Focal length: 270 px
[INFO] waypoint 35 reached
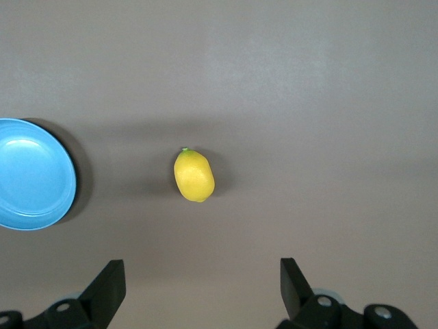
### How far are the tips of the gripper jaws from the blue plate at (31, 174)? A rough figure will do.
about 44 cm

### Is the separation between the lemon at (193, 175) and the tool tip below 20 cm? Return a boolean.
false

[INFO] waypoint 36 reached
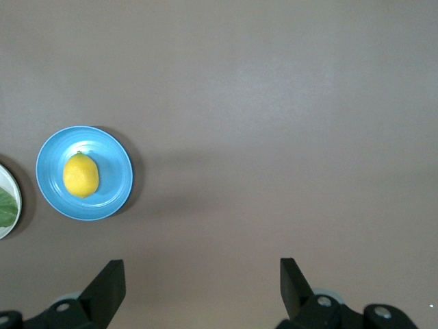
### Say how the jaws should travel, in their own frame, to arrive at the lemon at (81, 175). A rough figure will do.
left 25 cm, up 0 cm and forward 35 cm

